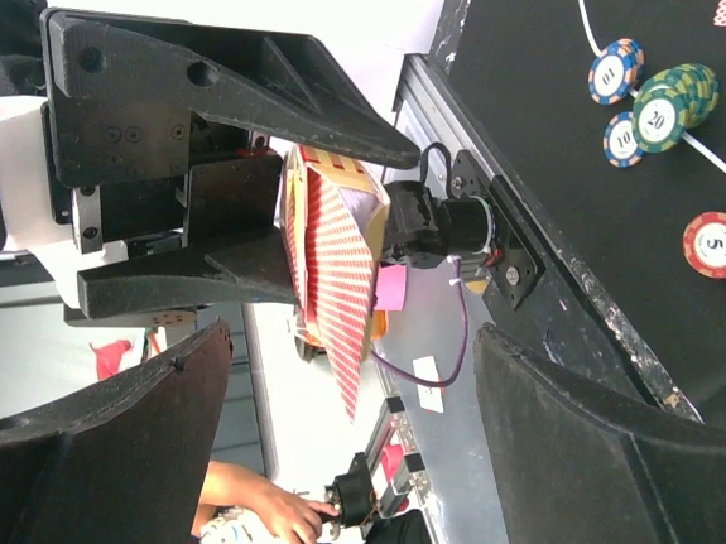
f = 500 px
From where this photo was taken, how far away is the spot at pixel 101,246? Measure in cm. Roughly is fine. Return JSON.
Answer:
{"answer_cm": 21}
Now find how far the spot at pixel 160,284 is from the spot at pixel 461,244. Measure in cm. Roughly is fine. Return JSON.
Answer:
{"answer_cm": 38}
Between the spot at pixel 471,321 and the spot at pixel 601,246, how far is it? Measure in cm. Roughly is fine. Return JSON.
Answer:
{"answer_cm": 25}
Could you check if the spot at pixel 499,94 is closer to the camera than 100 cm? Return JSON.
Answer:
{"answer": true}
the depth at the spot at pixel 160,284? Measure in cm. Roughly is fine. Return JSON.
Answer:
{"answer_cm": 21}
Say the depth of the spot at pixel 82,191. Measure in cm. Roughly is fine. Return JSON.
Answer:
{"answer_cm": 19}
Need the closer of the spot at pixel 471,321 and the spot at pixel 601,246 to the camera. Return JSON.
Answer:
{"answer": "spot at pixel 601,246"}
